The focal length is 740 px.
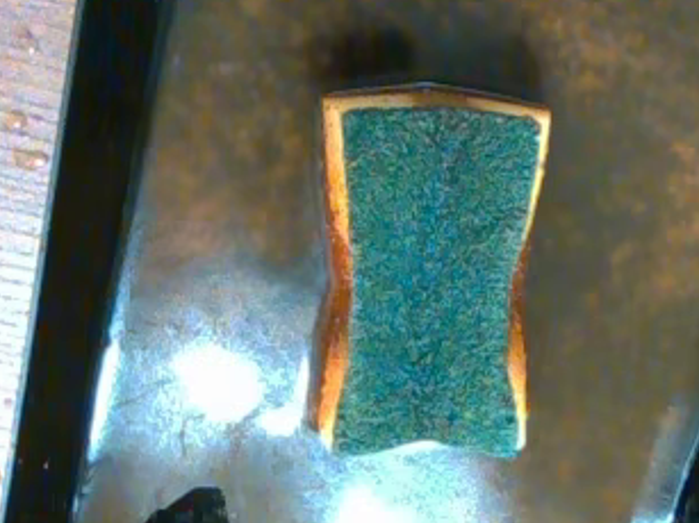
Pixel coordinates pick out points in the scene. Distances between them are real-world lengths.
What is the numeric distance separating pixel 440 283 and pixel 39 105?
0.364 feet

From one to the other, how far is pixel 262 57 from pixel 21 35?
0.192ft

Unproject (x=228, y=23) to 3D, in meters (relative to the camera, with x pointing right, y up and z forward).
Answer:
(-0.029, 0.059, 0.189)

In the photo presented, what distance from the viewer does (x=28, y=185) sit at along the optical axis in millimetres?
204

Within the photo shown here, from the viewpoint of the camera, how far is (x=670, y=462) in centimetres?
21.9

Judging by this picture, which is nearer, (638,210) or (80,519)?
(638,210)

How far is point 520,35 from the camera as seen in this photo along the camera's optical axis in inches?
7.38

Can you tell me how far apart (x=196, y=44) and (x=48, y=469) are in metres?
0.114

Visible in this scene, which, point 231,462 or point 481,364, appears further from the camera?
point 231,462

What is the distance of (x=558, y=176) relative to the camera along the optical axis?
0.197 meters

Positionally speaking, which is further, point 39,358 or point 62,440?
point 62,440

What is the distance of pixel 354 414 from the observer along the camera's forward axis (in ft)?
0.604

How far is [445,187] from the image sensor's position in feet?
0.555

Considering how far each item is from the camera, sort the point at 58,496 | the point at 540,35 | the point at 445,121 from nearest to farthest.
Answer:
the point at 445,121, the point at 540,35, the point at 58,496

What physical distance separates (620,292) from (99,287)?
14.1 cm

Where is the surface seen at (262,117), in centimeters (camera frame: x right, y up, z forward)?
(-2.1, 3.7, 19.5)

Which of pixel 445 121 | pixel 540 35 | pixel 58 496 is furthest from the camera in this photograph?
pixel 58 496

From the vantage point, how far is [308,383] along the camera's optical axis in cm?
21.3

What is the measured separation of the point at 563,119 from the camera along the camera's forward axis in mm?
193

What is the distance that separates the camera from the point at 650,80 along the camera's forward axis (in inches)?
7.46

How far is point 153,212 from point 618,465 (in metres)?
0.154

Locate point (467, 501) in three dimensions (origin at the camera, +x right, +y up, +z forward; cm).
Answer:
(3.7, -7.4, 22.3)

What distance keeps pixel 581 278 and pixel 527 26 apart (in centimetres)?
7.1
